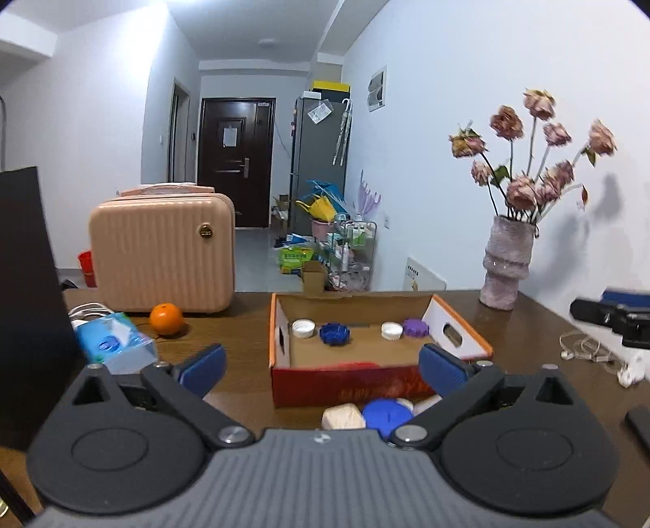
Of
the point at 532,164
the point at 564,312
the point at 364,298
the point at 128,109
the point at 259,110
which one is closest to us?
the point at 364,298

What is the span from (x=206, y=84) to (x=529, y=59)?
183.64 inches

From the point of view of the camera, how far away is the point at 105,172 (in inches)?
85.21

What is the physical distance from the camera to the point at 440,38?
1.182m

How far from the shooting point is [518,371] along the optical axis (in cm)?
46.2

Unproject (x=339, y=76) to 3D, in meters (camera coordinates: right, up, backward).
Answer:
(0.204, 2.424, -3.241)

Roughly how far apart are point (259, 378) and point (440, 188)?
1314 millimetres

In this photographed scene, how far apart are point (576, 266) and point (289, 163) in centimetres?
451.4

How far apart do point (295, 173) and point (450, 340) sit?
2830 mm

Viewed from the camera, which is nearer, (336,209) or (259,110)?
(336,209)

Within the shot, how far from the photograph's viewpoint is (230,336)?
532 millimetres

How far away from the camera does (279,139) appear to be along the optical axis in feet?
14.635

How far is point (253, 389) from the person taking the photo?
1.326ft

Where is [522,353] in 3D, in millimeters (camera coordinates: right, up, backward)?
(414, -173, -516)

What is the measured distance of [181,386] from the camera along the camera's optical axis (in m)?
0.076

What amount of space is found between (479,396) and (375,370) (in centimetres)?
31.2

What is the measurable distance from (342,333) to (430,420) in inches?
18.85

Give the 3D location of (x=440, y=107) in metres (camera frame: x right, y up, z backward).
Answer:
(0.602, 0.838, -1.318)

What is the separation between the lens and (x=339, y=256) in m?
2.369

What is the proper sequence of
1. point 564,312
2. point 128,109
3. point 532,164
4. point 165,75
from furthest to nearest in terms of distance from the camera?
1. point 165,75
2. point 128,109
3. point 532,164
4. point 564,312

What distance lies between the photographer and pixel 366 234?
221.7 cm

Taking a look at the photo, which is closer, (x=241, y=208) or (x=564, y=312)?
(x=564, y=312)

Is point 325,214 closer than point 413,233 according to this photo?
No
